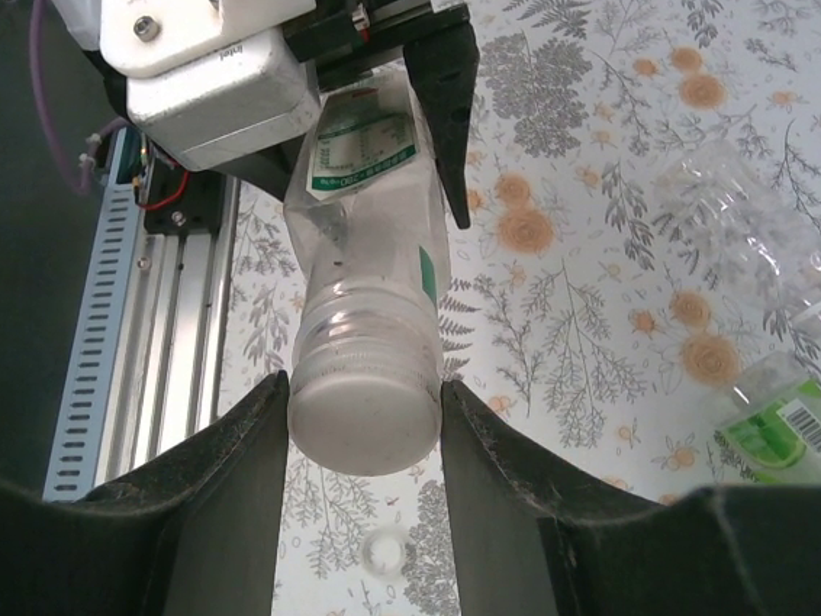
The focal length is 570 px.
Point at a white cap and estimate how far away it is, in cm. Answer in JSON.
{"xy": [364, 399], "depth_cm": 13.3}
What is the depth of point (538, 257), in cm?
47.4
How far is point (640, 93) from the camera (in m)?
0.527
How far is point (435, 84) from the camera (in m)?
0.187
